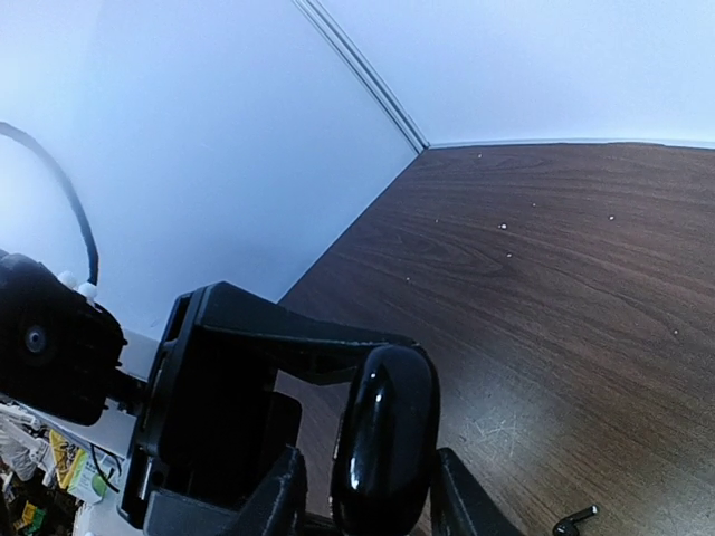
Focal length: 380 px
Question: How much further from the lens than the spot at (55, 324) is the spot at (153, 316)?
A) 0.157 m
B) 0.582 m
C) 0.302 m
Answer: B

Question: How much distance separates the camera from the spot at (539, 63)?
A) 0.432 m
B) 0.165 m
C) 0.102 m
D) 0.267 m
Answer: A

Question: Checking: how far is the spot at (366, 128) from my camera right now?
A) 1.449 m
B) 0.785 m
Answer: B

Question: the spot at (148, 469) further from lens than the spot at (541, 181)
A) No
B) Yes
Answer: A

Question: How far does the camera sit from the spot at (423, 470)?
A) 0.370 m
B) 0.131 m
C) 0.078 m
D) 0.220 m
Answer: C

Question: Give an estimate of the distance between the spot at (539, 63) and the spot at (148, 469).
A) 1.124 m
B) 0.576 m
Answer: B

